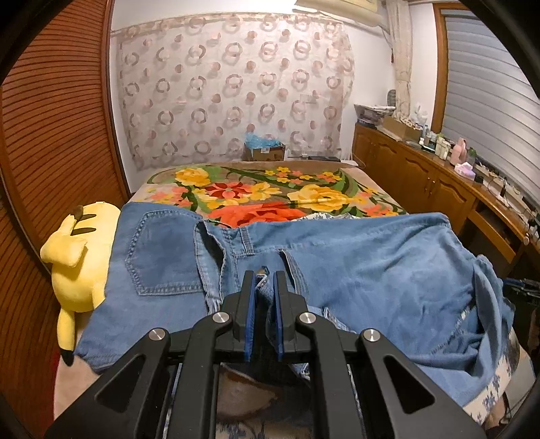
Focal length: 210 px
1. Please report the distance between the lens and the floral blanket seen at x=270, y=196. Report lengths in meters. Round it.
about 1.0 m
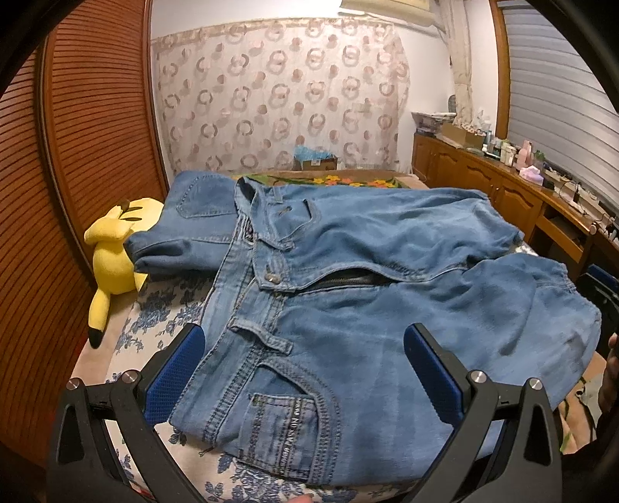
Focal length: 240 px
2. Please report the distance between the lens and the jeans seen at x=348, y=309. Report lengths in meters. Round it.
about 0.2 m
